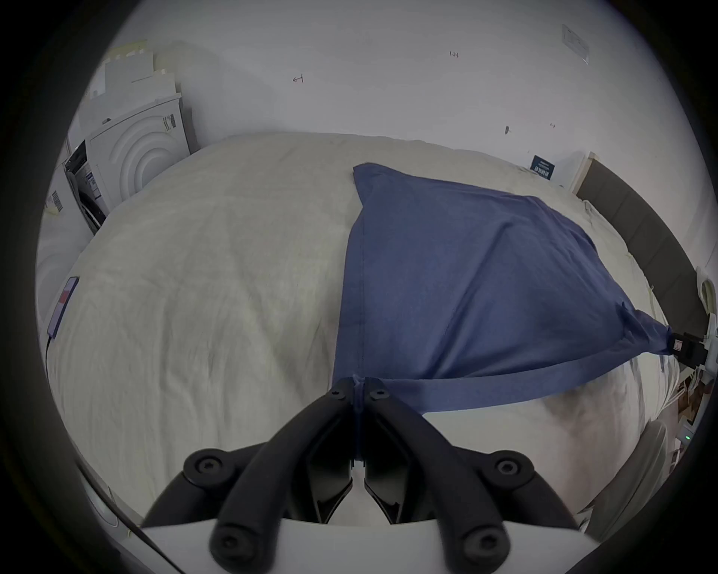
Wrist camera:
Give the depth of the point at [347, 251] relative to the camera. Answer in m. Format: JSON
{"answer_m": 0.25}
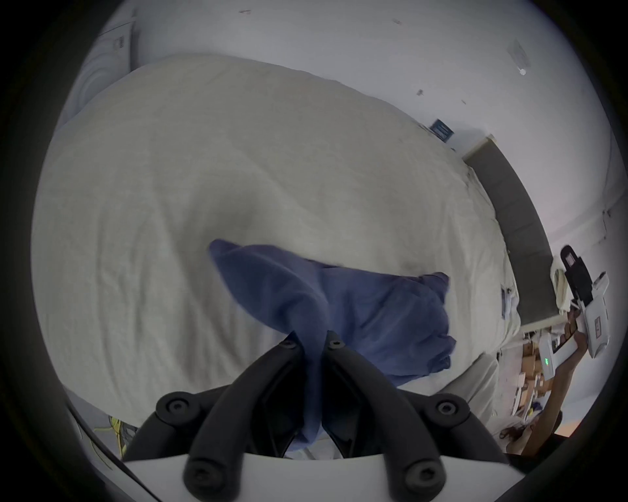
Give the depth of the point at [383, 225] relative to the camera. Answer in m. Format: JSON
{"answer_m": 0.34}
